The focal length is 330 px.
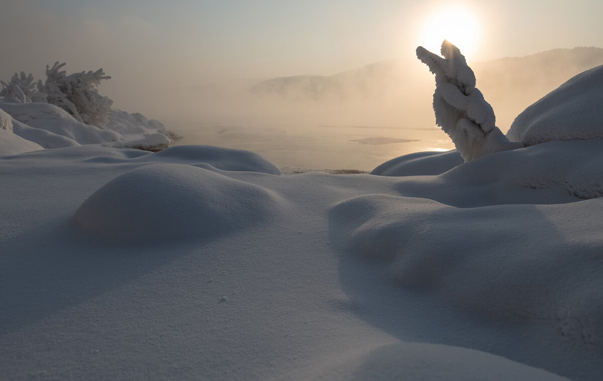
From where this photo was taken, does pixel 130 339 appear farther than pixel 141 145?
No

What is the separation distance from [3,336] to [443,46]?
16.9ft

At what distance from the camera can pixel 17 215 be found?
10.1 ft

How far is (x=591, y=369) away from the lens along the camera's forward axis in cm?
136

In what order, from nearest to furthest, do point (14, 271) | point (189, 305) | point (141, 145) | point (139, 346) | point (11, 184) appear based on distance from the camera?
1. point (139, 346)
2. point (189, 305)
3. point (14, 271)
4. point (11, 184)
5. point (141, 145)

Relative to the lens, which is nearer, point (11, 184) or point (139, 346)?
point (139, 346)

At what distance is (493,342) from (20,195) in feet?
14.8

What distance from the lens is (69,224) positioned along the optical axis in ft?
9.66

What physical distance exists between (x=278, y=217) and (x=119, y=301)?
1.48 m

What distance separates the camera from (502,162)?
3939 mm

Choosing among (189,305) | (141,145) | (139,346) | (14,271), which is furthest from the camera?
(141,145)

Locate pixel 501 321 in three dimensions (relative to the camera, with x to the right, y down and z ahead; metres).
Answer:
(1.02, 0.67, 1.67)

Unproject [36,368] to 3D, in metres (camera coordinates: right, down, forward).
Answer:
(-1.18, 0.80, 1.47)

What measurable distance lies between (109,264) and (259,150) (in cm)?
1357

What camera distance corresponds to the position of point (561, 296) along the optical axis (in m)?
1.56

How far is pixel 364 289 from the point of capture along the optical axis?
2.03 m

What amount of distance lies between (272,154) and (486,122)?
35.3 feet

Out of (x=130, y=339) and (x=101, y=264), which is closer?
(x=130, y=339)

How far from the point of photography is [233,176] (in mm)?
4590

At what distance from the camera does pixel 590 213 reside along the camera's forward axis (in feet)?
7.20

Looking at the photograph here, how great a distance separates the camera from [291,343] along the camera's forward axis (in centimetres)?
155

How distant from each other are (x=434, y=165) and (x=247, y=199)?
3823 millimetres

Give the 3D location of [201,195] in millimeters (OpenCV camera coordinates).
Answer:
(-936, 45, 3062)
